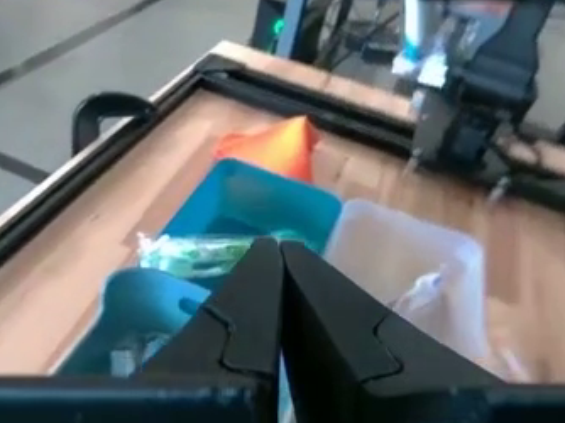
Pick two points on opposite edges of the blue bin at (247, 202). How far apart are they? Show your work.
Actual size ~ 14.1 cm
Edge pixels: (191, 196), (338, 213)
Size in the image = sqrt((338 - 191)**2 + (213 - 196)**2) = 148 px
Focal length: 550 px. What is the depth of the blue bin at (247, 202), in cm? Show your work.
Depth = focal length * actual size / size in the image = 550 * 14.1 / 148 = 52.4 cm
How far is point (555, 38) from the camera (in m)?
3.796
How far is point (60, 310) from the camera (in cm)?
44.5
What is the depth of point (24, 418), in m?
0.034
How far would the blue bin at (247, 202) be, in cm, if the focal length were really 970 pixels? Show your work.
Depth = focal length * actual size / size in the image = 970 * 14.1 / 148 = 92.4 cm
